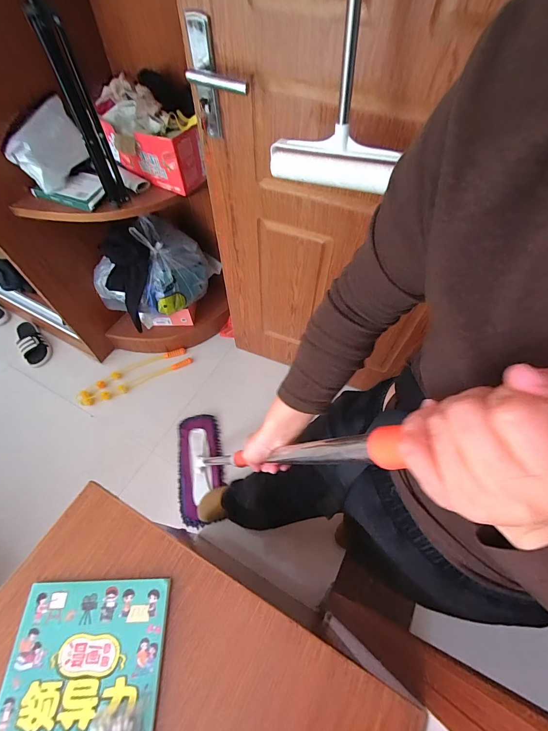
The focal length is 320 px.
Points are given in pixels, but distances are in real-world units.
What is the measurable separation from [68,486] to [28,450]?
0.25 metres

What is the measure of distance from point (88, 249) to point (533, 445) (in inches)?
53.40

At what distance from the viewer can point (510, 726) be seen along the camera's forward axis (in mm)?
242

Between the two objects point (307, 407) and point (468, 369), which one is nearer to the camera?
point (468, 369)

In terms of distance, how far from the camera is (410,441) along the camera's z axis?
0.16 meters

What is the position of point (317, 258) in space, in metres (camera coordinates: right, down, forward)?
(0.125, -0.304, 0.909)

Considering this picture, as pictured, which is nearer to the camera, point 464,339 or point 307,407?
point 464,339

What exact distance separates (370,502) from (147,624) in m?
0.30

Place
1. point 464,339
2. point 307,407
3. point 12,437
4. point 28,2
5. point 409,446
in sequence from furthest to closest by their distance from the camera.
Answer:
point 12,437
point 28,2
point 307,407
point 464,339
point 409,446

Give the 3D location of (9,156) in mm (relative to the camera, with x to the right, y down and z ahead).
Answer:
(-674, -534, 836)

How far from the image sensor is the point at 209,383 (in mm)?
1466

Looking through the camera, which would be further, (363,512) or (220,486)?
(220,486)

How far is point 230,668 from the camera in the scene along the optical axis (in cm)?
36.6

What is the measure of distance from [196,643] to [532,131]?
536 mm

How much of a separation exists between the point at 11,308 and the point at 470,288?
1.98m

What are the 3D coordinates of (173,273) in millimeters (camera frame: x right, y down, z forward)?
(-370, -340, 1190)

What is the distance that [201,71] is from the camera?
23.44 inches

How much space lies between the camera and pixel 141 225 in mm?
1148

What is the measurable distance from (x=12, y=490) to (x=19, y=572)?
1.18 meters

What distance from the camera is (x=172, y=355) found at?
58.14 inches

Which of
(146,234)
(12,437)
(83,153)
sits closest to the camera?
(83,153)

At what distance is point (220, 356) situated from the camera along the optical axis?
4.963 ft

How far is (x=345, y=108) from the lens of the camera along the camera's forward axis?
487 mm
